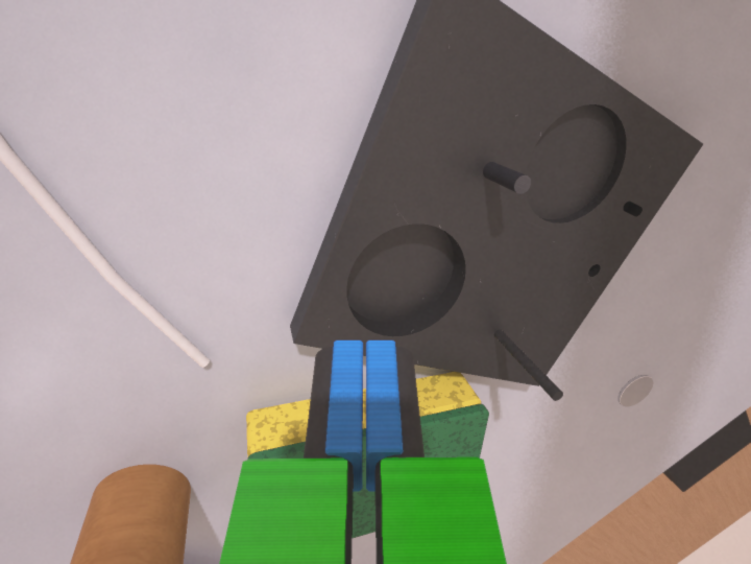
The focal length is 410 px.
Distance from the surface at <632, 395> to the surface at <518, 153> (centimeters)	19.9
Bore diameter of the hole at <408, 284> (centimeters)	4.8
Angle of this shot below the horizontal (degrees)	57
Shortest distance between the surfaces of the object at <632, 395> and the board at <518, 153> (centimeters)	8.4
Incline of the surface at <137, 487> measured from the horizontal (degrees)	90
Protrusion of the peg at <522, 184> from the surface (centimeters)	1.9
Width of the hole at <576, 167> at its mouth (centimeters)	4.4
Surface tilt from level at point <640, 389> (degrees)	0
